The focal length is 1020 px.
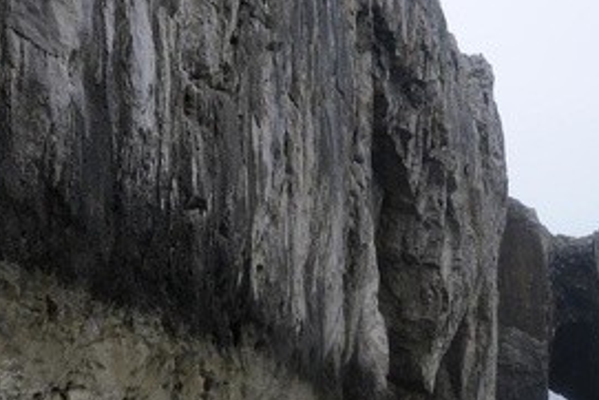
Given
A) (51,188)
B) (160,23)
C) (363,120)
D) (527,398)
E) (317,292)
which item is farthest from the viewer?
(527,398)

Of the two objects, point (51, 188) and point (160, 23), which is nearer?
point (51, 188)

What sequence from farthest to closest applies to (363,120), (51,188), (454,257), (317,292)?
(454,257)
(363,120)
(317,292)
(51,188)

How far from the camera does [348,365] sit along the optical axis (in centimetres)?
3287

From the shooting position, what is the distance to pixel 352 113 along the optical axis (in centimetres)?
3464

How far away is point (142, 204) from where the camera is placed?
18.4 meters

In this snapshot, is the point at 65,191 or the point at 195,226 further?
the point at 195,226

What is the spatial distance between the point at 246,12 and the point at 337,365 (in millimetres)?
11662

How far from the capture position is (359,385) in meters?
33.7

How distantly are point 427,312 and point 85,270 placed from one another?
25557mm

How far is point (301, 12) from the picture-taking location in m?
28.3

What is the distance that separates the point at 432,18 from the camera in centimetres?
4402

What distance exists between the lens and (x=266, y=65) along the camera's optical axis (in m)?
25.4

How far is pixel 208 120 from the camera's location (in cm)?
2175

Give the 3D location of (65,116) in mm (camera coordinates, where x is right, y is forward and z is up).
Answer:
(-3694, 15940, 1329)

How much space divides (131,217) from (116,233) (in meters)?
0.58

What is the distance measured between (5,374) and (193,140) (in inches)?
292

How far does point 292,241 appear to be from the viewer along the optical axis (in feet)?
87.1

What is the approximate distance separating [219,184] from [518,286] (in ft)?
133

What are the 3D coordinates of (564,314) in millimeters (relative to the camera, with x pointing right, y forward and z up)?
(17032, 67329, -7461)

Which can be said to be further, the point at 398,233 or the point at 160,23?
the point at 398,233

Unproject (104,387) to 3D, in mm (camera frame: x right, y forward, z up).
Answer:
(-3370, 17373, -3258)

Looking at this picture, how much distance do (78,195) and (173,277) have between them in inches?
157
